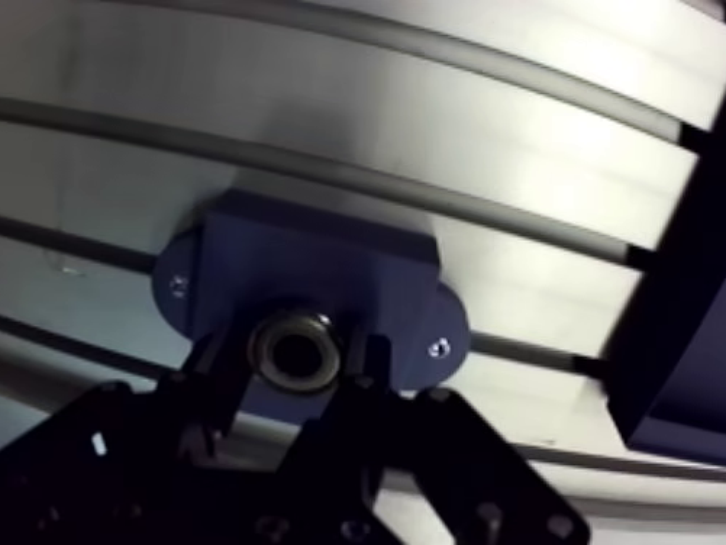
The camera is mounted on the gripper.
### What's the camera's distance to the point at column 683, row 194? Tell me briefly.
7.0 inches from the camera.

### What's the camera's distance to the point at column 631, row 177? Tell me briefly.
7.0 inches from the camera.

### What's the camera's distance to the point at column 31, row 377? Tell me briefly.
9.0 inches from the camera.

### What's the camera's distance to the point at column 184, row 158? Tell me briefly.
7.3 inches from the camera.

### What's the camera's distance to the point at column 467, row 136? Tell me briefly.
6.9 inches from the camera.

